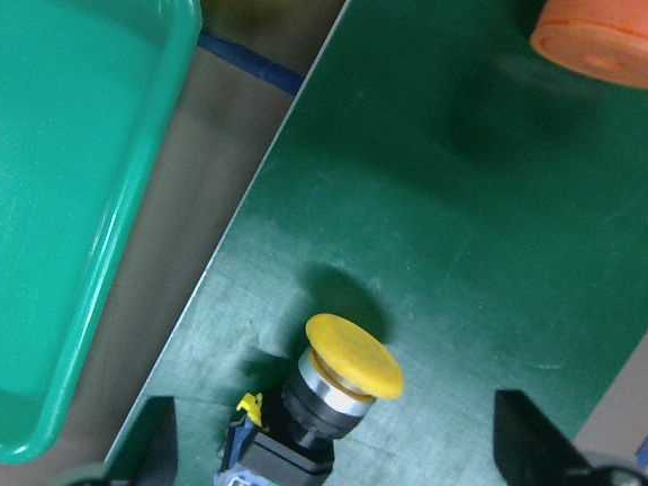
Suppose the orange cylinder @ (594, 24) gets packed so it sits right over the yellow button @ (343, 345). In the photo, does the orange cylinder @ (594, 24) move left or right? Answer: left
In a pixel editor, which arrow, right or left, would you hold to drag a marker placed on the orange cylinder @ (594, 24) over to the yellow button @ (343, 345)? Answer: left
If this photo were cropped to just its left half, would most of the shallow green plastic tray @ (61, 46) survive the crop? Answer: yes
